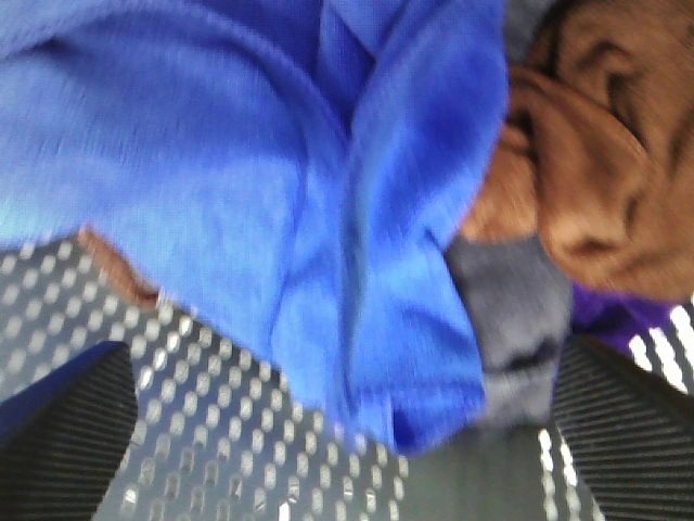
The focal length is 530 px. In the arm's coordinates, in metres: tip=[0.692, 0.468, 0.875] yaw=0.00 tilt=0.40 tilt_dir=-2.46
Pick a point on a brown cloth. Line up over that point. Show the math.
Brown cloth: pixel (607, 142)
Where the gripper would land: (400, 243)
Offset right in the picture ≈ 0.056 m
Offset up in the picture ≈ 0.023 m
Picture right, in the arm's axes = (cos(yaw), sin(yaw)) = (cos(0.00), sin(0.00)) = (1.000, 0.000)
Picture up, in the arm's axes = (-sin(yaw), cos(yaw)) = (0.000, 1.000)
Move = offset right × picture right + offset up × picture up = 0.056 × (1.000, 0.000) + 0.023 × (0.000, 1.000) = (0.056, 0.023) m
Target = tip + move = (0.692, 0.468) + (0.056, 0.023) = (0.748, 0.491) m
Length of the move = √(0.056² + 0.023²) = 0.061 m
Lined up before moving (within 0.02 m)? 0.061 ≥ 0.02, so no
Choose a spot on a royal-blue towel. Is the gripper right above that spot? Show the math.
Royal-blue towel: pixel (294, 185)
Where the gripper would land: (400, 243)
Offset right in the picture ≈ -0.040 m
Offset up in the picture ≈ 0.006 m
Picture right, in the arm's axes = (cos(yaw), sin(yaw)) = (cos(0.00), sin(0.00)) = (1.000, 0.000)
Picture up, in the arm's axes = (-sin(yaw), cos(yaw)) = (0.000, 1.000)
Move = offset right × picture right + offset up × picture up = -0.040 × (1.000, 0.000) + 0.006 × (0.000, 1.000) = (-0.040, 0.006) m
Target = tip + move = (0.692, 0.468) + (-0.040, 0.006) = (0.652, 0.474) m
Length of the move = √((-0.040)² + 0.006²) = 0.040 m
Lined up (within 0.02 m)? 0.040 ≥ 0.02, so no
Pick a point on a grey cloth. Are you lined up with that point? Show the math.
Grey cloth: pixel (515, 315)
Where the gripper would land: (400, 243)
Offset right in the picture ≈ 0.041 m
Offset up in the picture ≈ -0.038 m
Picture right, in the arm's axes = (cos(yaw), sin(yaw)) = (cos(0.00), sin(0.00)) = (1.000, 0.000)
Picture up, in the arm's axes = (-sin(yaw), cos(yaw)) = (0.000, 1.000)
Move = offset right × picture right + offset up × picture up = 0.041 × (1.000, 0.000) + (-0.038) × (0.000, 1.000) = (0.041, -0.038) m
Target = tip + move = (0.692, 0.468) + (0.041, -0.038) = (0.733, 0.430) m
Length of the move = √(0.041² + (-0.038)²) = 0.056 m
Lined up (within 0.02 m)? 0.056 ≥ 0.02, so no
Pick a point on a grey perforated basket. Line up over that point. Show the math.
Grey perforated basket: pixel (218, 435)
Where the gripper would land: (400, 243)
Offset right in the picture ≈ -0.060 m
Offset up in the picture ≈ -0.094 m
Picture right, in the arm's axes = (cos(yaw), sin(yaw)) = (cos(0.00), sin(0.00)) = (1.000, 0.000)
Picture up, in the arm's axes = (-sin(yaw), cos(yaw)) = (0.000, 1.000)
Move = offset right × picture right + offset up × picture up = -0.060 × (1.000, 0.000) + (-0.094) × (0.000, 1.000) = (-0.060, -0.094) m
Target = tip + move = (0.692, 0.468) + (-0.060, -0.094) = (0.632, 0.374) m
Length of the move = √((-0.060)² + (-0.094)²) = 0.112 m
Lined up before moving (within 0.02 m)? 0.112 ≥ 0.02, so no
